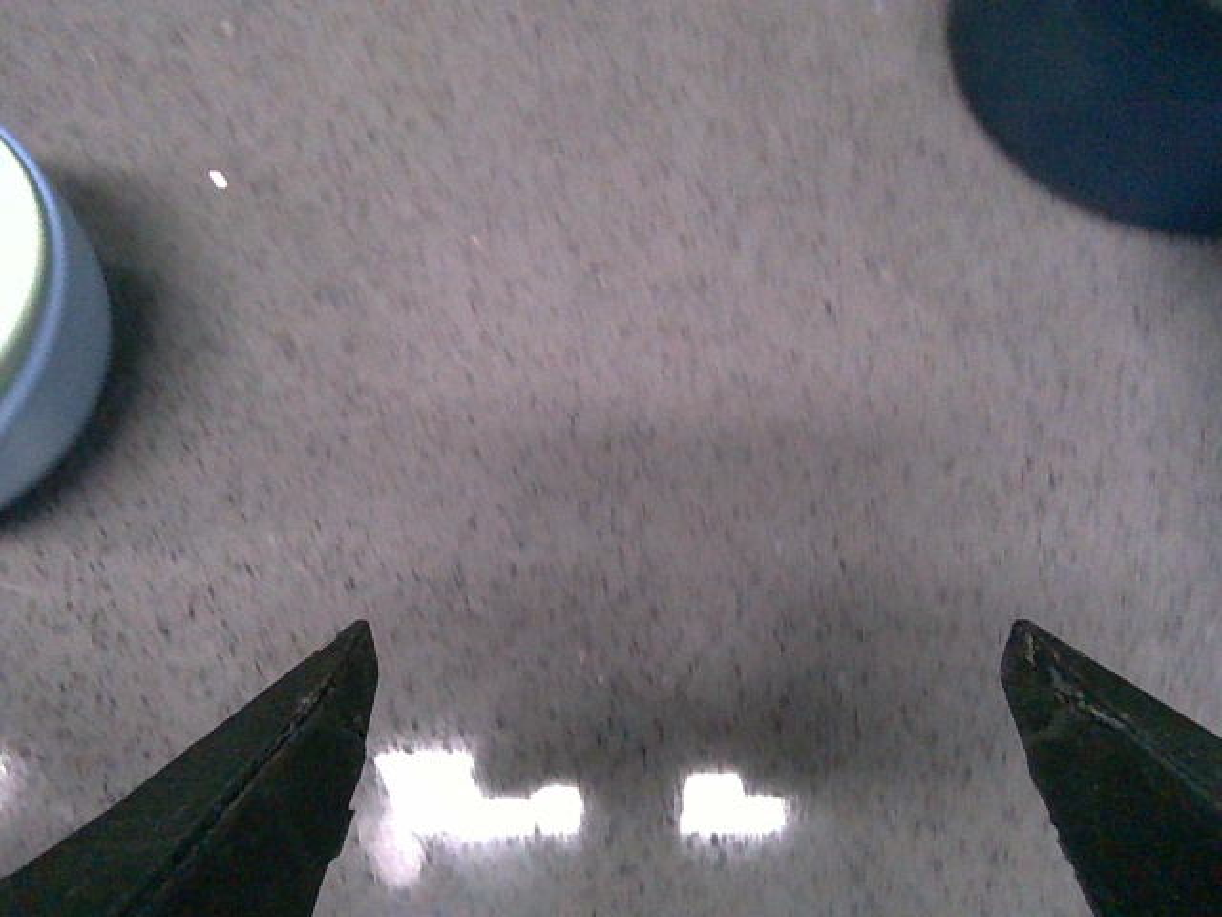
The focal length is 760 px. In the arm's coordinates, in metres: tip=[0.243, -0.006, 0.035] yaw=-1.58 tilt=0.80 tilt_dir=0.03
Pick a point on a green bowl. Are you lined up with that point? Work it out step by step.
Green bowl: at (14, 260)
Where the gripper would land if lowered vertically: (648, 664)
Gap right in the image ≈ -0.156 m
Gap up in the image ≈ 0.090 m
Image right, in the arm's axes = (cos(yaw), sin(yaw)) = (cos(-1.58), sin(-1.58)) = (-0.009, -1.000)
Image up, in the arm's axes = (-sin(yaw), cos(yaw)) = (1.000, -0.009)
Move = gap right * image right + gap up * image up = -0.156 * (-0.009, -1.000) + 0.090 * (1.000, -0.009) = (0.091, 0.155) m
Target = tip + move = (0.243, -0.006) + (0.091, 0.155) = (0.334, 0.149) m
Distance to move = sqrt(0.091^2 + 0.155^2) = 0.180 m
Lined up (within 0.02 m)? 0.180 >= 0.02, so no
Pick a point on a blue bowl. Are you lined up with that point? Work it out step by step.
Blue bowl: at (44, 363)
Where the gripper would land if lowered vertically: (648, 664)
Gap right in the image ≈ -0.151 m
Gap up in the image ≈ 0.068 m
Image right, in the arm's axes = (cos(yaw), sin(yaw)) = (cos(-1.58), sin(-1.58)) = (-0.009, -1.000)
Image up, in the arm's axes = (-sin(yaw), cos(yaw)) = (1.000, -0.009)
Move = gap right * image right + gap up * image up = -0.151 * (-0.009, -1.000) + 0.068 * (1.000, -0.009) = (0.069, 0.150) m
Target = tip + move = (0.243, -0.006) + (0.069, 0.150) = (0.312, 0.144) m
Distance to move = sqrt(0.069^2 + 0.150^2) = 0.165 m
Lined up (within 0.02 m)? 0.165 >= 0.02, so no
